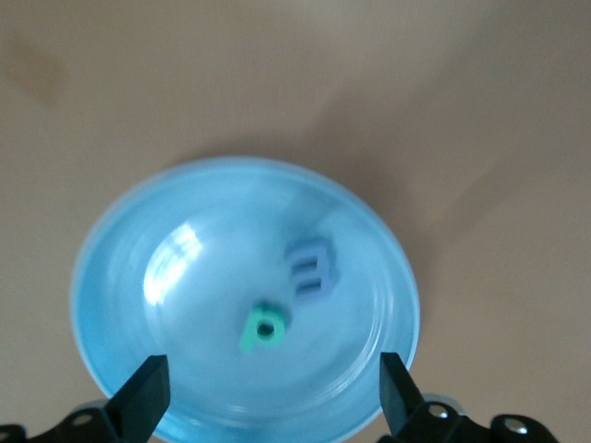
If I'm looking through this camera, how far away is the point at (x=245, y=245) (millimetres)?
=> 207
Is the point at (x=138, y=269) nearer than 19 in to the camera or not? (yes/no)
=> yes
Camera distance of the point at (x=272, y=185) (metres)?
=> 0.188
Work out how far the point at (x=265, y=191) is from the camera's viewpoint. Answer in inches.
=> 7.6
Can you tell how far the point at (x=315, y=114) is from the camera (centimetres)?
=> 18.8
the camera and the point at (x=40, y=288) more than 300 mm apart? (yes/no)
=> no
